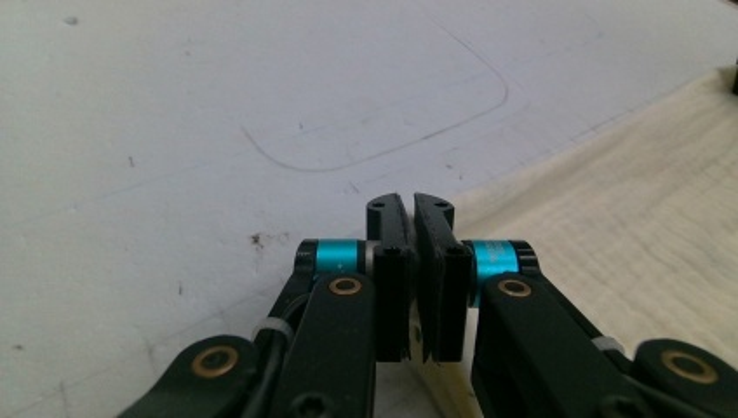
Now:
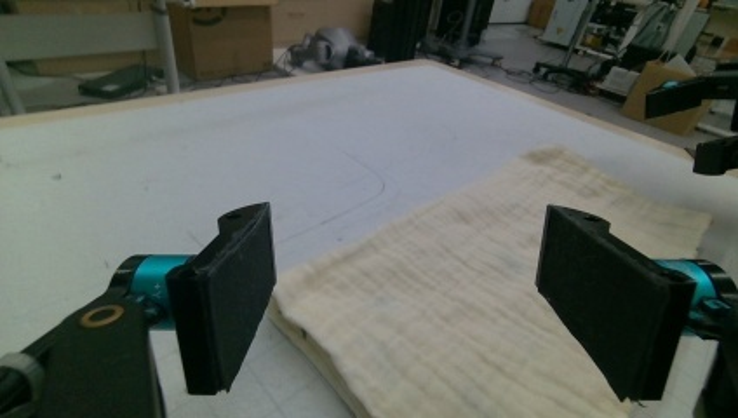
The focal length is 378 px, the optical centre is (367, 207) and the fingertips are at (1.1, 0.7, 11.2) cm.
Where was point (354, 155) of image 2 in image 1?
[467, 42]
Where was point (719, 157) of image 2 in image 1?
out of view
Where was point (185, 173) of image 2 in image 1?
[241, 39]
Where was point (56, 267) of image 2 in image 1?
[66, 155]
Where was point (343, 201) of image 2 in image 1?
[454, 108]
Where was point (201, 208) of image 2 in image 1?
[260, 94]
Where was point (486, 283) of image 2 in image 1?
[680, 285]
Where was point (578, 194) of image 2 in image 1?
out of view
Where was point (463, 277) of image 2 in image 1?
[646, 271]
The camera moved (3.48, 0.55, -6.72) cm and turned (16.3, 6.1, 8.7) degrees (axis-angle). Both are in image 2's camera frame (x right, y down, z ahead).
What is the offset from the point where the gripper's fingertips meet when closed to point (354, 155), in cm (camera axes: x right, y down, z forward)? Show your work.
Match in image 1: (467, 42)
Lens distortion: small
Without the rotation = (467, 42) rotated by (-16.3, -6.1, -8.7) degrees = (403, 151)
Parallax in x = 403 - 354 = 49 px
Pixels from centre = 403 - 367 = 36 px
Depth = (focal length * move right - pixels from centre * move ahead) / parallax = (378 * 3.48 - 36 * (-6.72)) / 49 = (1315.44 - (-241.92)) / 49 = 1557.36 / 49 = 31.8 cm
Right of the camera = (x - centre x) * depth / focal length = (354 - 367) * 31.8 / 378 = -1.1 cm
Down from the camera = (y - centre y) * depth / focal length = (155 - 207) * 31.8 / 378 = -4.4 cm
Offset = (right, down, depth) - fingertips = (-1.1, -4.4, 31.8) - (1.1, 0.7, 11.2) = (-2.2, -5.1, 20.6) cm
Between the fingers? no
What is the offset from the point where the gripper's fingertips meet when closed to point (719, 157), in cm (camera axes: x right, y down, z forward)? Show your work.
Match in image 1: out of view, so can't triangulate
Estimated depth ≈ 25.1 cm
Right of the camera ≈ 23.6 cm
Down from the camera ≈ -3.3 cm
Offset = (right, down, depth) - fingertips = (23.6, -3.3, 25.1) - (1.1, 0.7, 11.2) = (22.5, -4.0, 13.9) cm
Between the fingers? no
